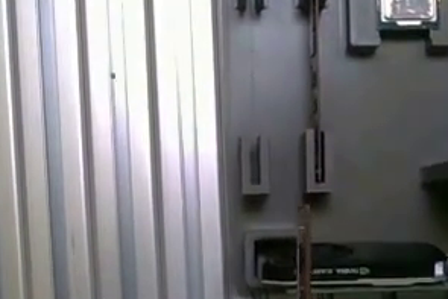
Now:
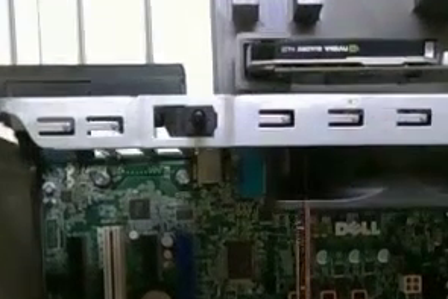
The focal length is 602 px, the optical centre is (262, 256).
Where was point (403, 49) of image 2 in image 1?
[413, 269]
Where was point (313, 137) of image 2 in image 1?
out of view
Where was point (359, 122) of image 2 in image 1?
out of view
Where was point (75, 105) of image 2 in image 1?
out of view
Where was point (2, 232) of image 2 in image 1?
out of view
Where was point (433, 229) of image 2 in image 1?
out of view
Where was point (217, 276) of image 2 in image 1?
out of view
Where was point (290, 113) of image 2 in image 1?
out of view
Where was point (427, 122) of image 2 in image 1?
out of view
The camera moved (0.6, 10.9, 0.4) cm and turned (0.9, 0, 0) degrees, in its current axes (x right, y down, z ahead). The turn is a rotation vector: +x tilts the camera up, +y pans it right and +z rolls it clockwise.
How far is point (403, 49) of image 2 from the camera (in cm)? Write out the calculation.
Same point in image 1: (413, 269)
Lens distortion: small
Corrected for the turn = (413, 269) rotated by (-0.9, 0, 0) degrees = (413, 278)
Shift in y = 278 - 49 = 229 px
Pixels from centre = 278 - 256 = 22 px
Depth = (focal length · move down - pixels from centre · move ahead) / shift = (602 · 10.9 - 22 · 0.4) / 229 = (6561.8 - 8.8) / 229 = 6553 / 229 = 28.6 cm
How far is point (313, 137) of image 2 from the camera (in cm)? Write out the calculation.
Same point in image 1: out of view, so can't triangulate
Depth ≈ 19.0 cm
